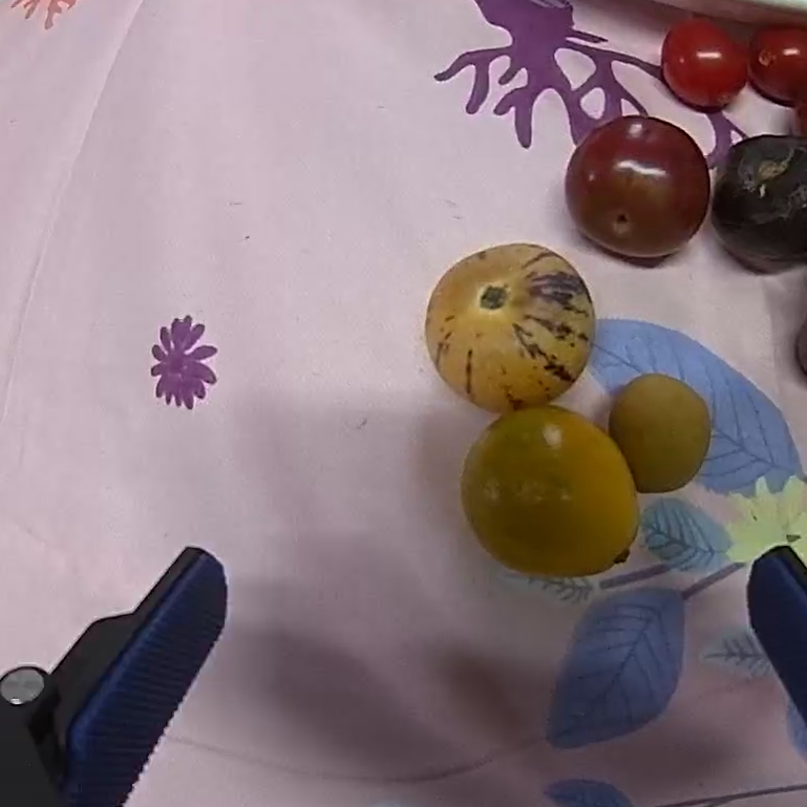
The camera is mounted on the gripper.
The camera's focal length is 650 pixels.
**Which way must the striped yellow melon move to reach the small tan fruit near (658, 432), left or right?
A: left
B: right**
B

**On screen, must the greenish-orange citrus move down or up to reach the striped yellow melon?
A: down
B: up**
B

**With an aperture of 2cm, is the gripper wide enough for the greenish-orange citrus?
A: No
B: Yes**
A

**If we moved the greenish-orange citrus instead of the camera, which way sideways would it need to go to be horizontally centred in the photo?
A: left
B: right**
A

